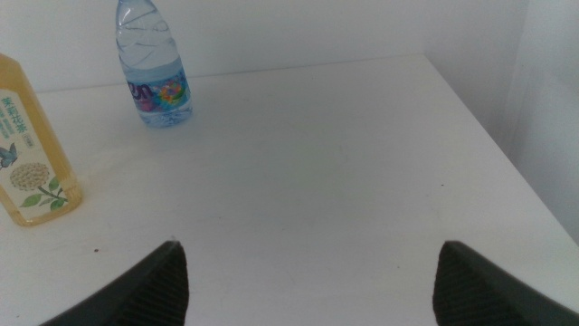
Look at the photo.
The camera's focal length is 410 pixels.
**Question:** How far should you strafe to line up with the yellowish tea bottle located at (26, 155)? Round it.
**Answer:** 22 cm left

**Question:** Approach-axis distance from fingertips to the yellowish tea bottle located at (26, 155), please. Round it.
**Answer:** 22 cm

